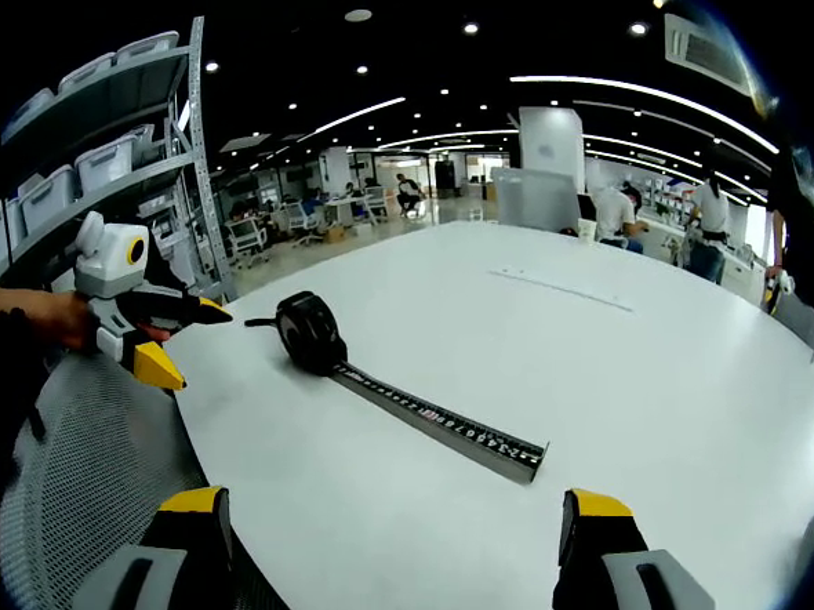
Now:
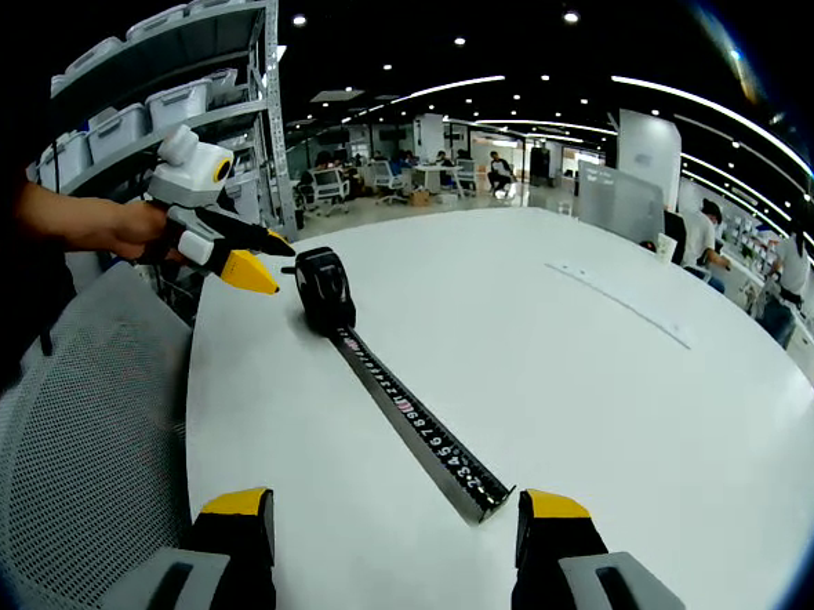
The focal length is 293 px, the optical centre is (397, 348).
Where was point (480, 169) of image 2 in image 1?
[388, 193]
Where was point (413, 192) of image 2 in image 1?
[328, 229]
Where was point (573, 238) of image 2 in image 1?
[501, 242]
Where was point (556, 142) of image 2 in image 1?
[459, 152]
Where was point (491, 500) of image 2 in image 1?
[533, 460]
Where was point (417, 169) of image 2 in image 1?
[328, 204]
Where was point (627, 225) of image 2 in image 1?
[542, 217]
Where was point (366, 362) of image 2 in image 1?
[376, 388]
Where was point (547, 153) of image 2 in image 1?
[450, 165]
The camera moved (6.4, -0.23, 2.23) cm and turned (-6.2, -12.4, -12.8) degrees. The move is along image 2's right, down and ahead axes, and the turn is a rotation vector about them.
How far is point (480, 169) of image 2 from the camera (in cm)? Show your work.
Same point in image 1: (388, 193)
Lens distortion: too large to triangulate
Depth by eye ≈ 462.8 cm
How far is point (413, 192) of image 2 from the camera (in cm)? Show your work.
Same point in image 1: (328, 229)
Lens distortion: too large to triangulate
Depth by eye ≈ 419.8 cm
